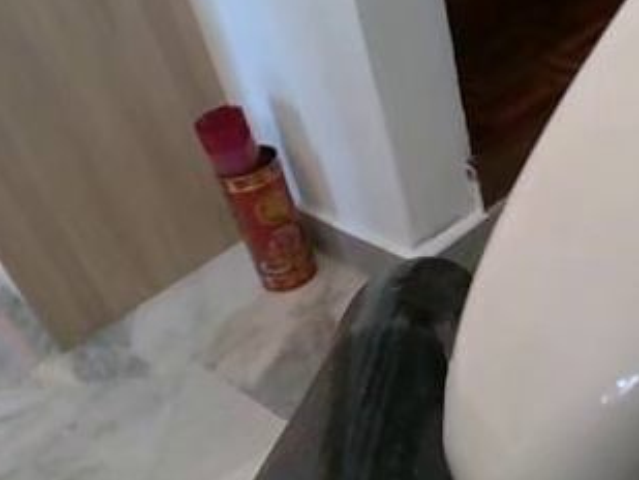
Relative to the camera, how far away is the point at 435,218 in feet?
4.116

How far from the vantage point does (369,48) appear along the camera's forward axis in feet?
3.542

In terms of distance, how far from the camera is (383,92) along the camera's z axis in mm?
1114

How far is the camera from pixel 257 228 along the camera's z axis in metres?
1.368
